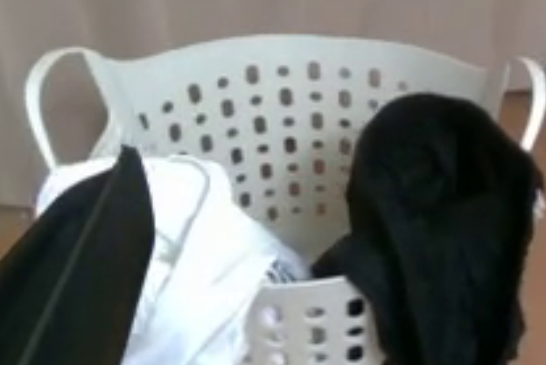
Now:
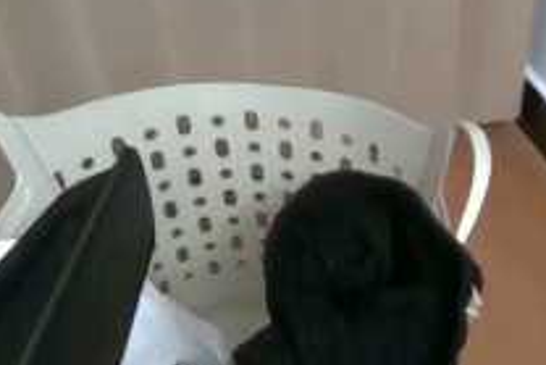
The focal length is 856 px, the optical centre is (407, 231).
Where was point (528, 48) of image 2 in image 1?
out of view
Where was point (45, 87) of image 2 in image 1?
[118, 41]
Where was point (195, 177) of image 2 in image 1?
[260, 125]
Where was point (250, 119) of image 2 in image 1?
[313, 69]
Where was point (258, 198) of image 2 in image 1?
[316, 146]
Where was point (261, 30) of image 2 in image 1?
out of view
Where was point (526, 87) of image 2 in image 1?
out of view
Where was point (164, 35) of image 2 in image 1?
out of view
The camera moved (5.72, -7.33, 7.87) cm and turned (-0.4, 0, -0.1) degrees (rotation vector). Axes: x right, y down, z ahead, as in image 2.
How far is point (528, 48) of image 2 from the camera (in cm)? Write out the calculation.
Same point in image 1: out of view, so can't triangulate
Depth: about 120.3 cm
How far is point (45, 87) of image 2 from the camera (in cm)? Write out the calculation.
Same point in image 1: (118, 41)
Lens distortion: small
With the camera's turn undone = (118, 41) rotated by (0.4, 0, 0.1) degrees = (118, 34)
Disparity in x = 118 - 45 = 73 px
Pixels from centre = 118 - 407 = -289 px
Depth = (focal length * move right - pixels from centre * move ahead) / disparity = (856 * 5.72 - (-289) * 7.87) / 73 = (4896.32 - (-2274.43)) / 73 = 7170.75 / 73 = 98.2 cm
